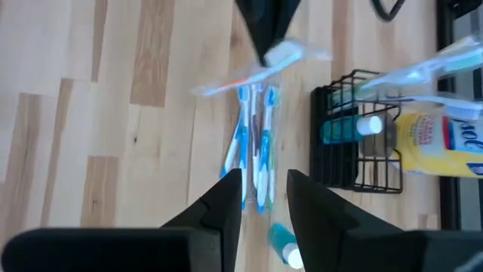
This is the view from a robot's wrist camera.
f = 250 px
To push the small bottle at pixel (348, 129) aside, should the gripper travel along the left or right part of the frame?
=> right
Consider two statements: the small bottle at pixel (348, 129) is to the right of the blue toothbrushes at pixel (255, 155), and the small bottle at pixel (348, 129) is to the left of the blue toothbrushes at pixel (255, 155). Which statement fails, the second claim or the first claim?
=> the second claim
